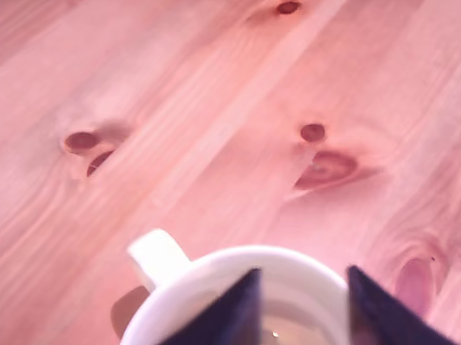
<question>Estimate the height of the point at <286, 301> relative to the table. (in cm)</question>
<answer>6.0</answer>
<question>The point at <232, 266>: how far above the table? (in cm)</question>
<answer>7.3</answer>
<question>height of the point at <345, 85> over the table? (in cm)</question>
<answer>0.0</answer>
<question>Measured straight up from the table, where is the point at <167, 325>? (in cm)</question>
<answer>6.8</answer>
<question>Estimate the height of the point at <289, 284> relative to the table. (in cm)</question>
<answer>6.8</answer>
